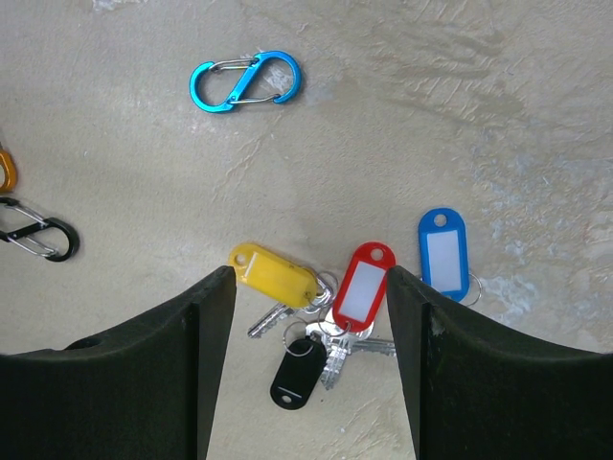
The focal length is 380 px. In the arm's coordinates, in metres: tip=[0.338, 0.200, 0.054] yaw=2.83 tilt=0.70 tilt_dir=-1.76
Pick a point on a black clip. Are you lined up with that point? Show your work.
Black clip: at (36, 248)
Spot straight below the gripper: (319, 249)
Gap right in the picture ≈ -0.156 m
Gap up in the picture ≈ -0.002 m
Picture right, in the arm's axes = (cos(yaw), sin(yaw)) = (cos(2.83), sin(2.83)) = (-0.952, 0.307)
Picture up, in the arm's axes = (-sin(yaw), cos(yaw)) = (-0.307, -0.952)
Move = gap right × picture right + gap up × picture up = -0.156 × (-0.952, 0.307) + (-0.002) × (-0.307, -0.952) = (0.149, -0.046) m
Goal = tip + move = (0.338, 0.200) + (0.149, -0.046) = (0.487, 0.154) m
Length of the move = √(0.149² + (-0.046)²) = 0.156 m
Lined up (within 0.02 m)? 0.156 ≥ 0.02, so no
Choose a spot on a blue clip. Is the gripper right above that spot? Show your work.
Blue clip: at (252, 66)
Spot straight below the gripper: (319, 249)
Gap right in the picture ≈ -0.029 m
Gap up in the picture ≈ 0.086 m
Picture right, in the arm's axes = (cos(yaw), sin(yaw)) = (cos(2.83), sin(2.83)) = (-0.952, 0.307)
Picture up, in the arm's axes = (-sin(yaw), cos(yaw)) = (-0.307, -0.952)
Move = gap right × picture right + gap up × picture up = -0.029 × (-0.952, 0.307) + 0.086 × (-0.307, -0.952) = (0.001, -0.091) m
Goal = tip + move = (0.338, 0.200) + (0.001, -0.091) = (0.339, 0.109) m
Length of the move = √(0.001² + (-0.091)²) = 0.091 m
Lined up (within 0.02 m)? 0.091 ≥ 0.02, so no
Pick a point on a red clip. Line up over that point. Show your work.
Red clip: at (358, 301)
Spot straight below the gripper: (319, 249)
Gap right in the picture ≈ 0.020 m
Gap up in the picture ≈ -0.026 m
Picture right, in the arm's axes = (cos(yaw), sin(yaw)) = (cos(2.83), sin(2.83)) = (-0.952, 0.307)
Picture up, in the arm's axes = (-sin(yaw), cos(yaw)) = (-0.307, -0.952)
Move = gap right × picture right + gap up × picture up = 0.020 × (-0.952, 0.307) + (-0.026) × (-0.307, -0.952) = (-0.011, 0.031) m
Goal = tip + move = (0.338, 0.200) + (-0.011, 0.031) = (0.327, 0.231) m
Length of the move = √((-0.011)² + 0.031²) = 0.033 m
Lined up already (within 0.02 m)? 0.033 ≥ 0.02, so no
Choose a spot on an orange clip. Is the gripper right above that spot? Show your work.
Orange clip: at (7, 163)
Spot straight below the gripper: (319, 249)
Gap right in the picture ≈ -0.161 m
Gap up in the picture ≈ 0.045 m
Picture right, in the arm's axes = (cos(yaw), sin(yaw)) = (cos(2.83), sin(2.83)) = (-0.952, 0.307)
Picture up, in the arm's axes = (-sin(yaw), cos(yaw)) = (-0.307, -0.952)
Move = gap right × picture right + gap up × picture up = -0.161 × (-0.952, 0.307) + 0.045 × (-0.307, -0.952) = (0.139, -0.092) m
Goal = tip + move = (0.338, 0.200) + (0.139, -0.092) = (0.477, 0.108) m
Length of the move = √(0.139² + (-0.092)²) = 0.167 m
Lined up (within 0.02 m)? 0.167 ≥ 0.02, so no
